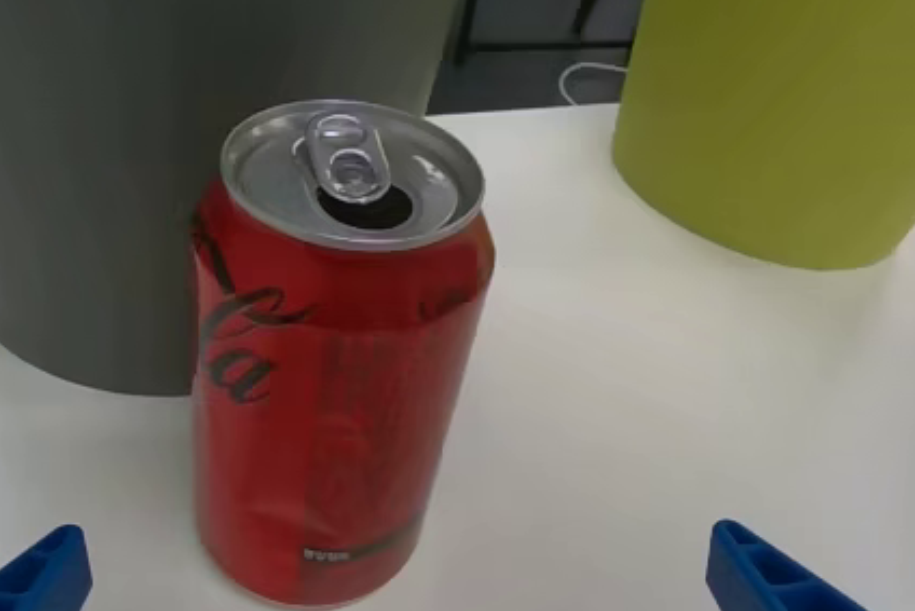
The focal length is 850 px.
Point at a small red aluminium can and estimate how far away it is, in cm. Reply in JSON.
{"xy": [339, 357], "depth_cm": 16.7}
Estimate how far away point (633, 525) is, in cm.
27.0
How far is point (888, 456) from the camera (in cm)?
31.2
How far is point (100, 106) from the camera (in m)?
0.21
